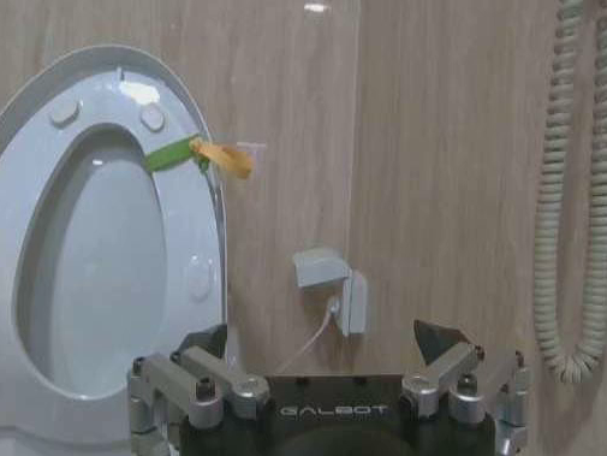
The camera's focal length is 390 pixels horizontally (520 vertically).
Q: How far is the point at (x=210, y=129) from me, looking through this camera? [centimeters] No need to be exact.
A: Approximately 90 centimeters.
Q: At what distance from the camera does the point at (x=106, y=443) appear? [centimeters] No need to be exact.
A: Estimated at 55 centimeters.
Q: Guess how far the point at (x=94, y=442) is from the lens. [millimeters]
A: About 545 millimeters.
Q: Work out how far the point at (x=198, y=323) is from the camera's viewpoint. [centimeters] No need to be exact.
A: Looks like 56 centimeters.
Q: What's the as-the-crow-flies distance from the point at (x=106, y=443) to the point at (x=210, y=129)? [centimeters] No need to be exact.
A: Estimated: 54 centimeters.
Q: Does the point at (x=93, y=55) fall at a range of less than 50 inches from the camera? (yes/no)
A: yes
